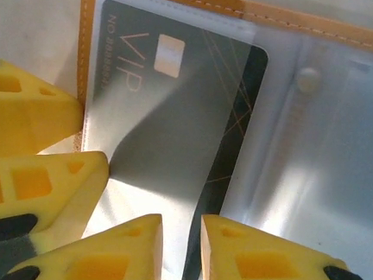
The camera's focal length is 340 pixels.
Q1. The gripper should point straight at the card holder located at (190,0). How far must it move in each in-plane direction (cm)? Roughly is fine. Answer in a sentence.
A1. Depth aside, aligning with the card holder located at (190,0) needs a move of 0 centimetres right and 6 centimetres up.

Q2. 2 centimetres forward along the gripper axis — would that still leave it short of the card holder located at (190,0)? (yes/no)
A2. Yes

